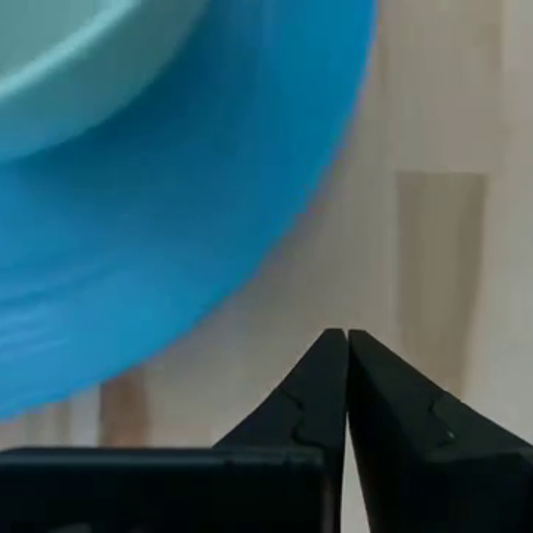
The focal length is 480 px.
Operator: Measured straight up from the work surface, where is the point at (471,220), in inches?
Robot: 0.0 inches.
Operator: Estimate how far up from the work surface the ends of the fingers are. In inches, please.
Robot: 1.6 inches.
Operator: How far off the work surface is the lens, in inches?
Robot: 5.9 inches.
